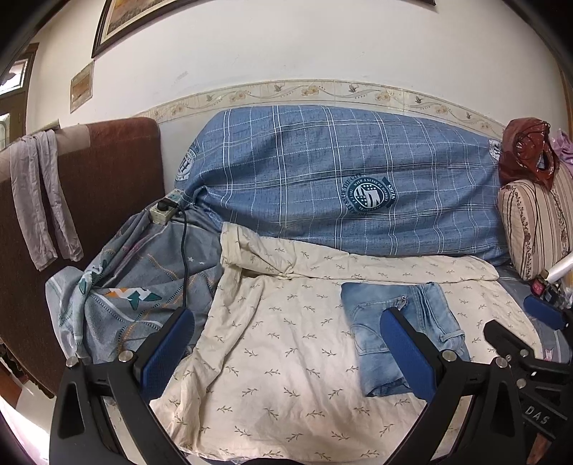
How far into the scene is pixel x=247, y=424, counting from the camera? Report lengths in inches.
9.2 inches
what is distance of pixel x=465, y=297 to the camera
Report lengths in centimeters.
40.0 centimeters
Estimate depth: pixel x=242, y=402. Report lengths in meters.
0.270 meters
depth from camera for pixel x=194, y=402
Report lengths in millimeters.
239 millimeters
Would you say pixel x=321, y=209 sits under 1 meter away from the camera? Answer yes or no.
yes
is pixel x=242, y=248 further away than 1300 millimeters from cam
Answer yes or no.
no
